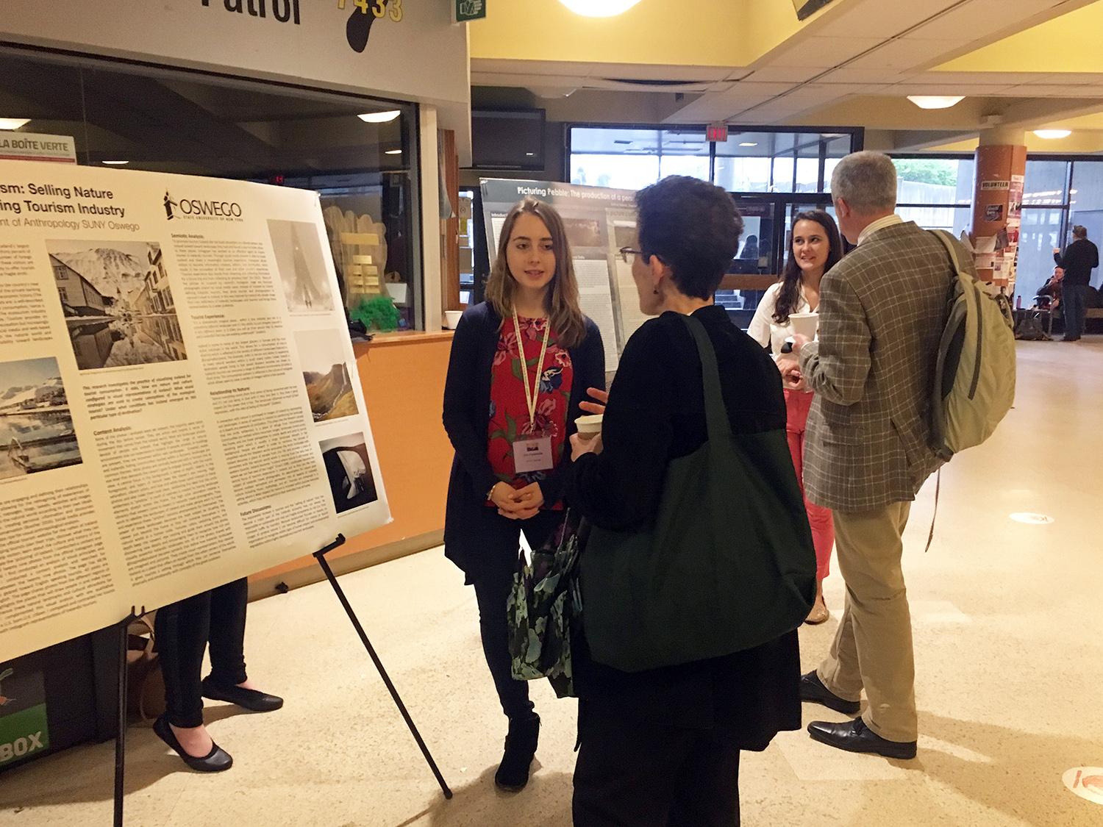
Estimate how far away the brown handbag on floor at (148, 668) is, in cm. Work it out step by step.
Endpoints: (146, 614), (145, 721)
True size ≈ 33.6 cm
Apparent size = √((146 - 145)² + (721 - 614)²) = 107 px
Focal length ≈ 770 px
Distance from the camera = focal length × true size / apparent size = 770 × 33.6 / 107 = 241.8 cm
